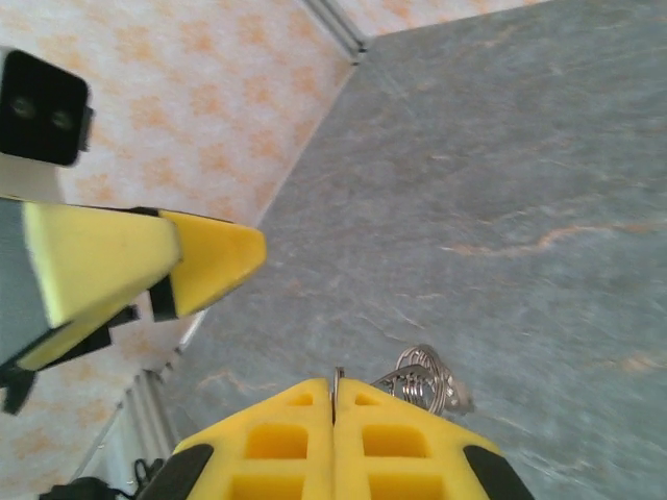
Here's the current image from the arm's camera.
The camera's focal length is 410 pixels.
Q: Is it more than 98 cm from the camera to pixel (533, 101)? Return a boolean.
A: False
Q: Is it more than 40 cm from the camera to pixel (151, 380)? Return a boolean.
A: True
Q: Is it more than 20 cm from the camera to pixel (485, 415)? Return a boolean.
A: True
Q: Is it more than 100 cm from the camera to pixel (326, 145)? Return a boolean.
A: False
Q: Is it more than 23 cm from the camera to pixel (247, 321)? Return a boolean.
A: True
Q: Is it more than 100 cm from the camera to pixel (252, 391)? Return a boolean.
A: False
